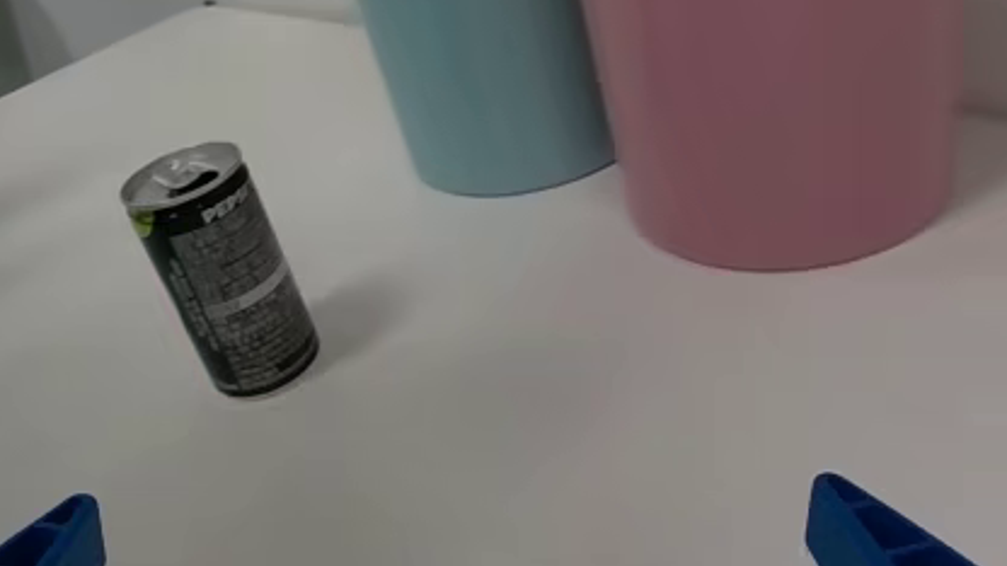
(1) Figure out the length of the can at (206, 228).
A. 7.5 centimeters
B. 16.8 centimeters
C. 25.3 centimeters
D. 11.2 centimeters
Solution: D.
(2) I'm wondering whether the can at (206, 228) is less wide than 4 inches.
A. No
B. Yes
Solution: B.
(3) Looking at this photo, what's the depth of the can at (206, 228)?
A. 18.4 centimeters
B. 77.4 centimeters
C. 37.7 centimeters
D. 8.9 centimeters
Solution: C.
